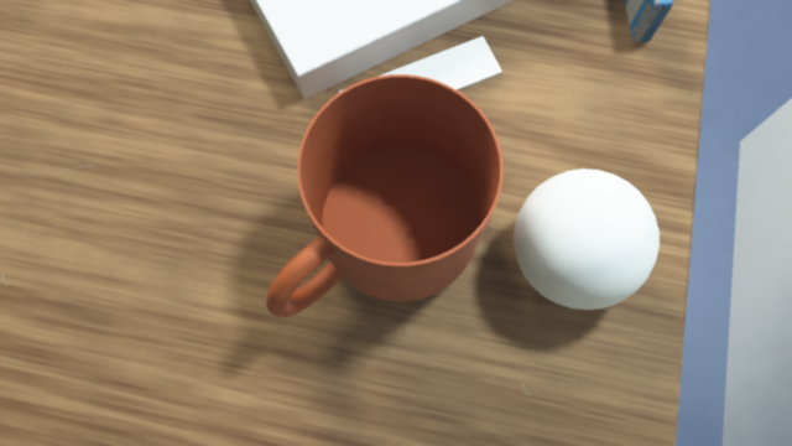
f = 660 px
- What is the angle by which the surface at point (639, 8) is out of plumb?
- ~0°
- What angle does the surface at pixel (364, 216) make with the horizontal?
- ~0°
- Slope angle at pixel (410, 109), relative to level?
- ~90°
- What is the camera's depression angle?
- ~73°
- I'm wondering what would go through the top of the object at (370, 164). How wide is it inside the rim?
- ~8.4 cm
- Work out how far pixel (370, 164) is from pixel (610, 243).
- ~13.7 cm
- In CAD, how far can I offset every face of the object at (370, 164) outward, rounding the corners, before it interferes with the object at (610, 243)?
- ~1.4 cm
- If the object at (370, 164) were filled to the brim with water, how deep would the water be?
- ~7.7 cm
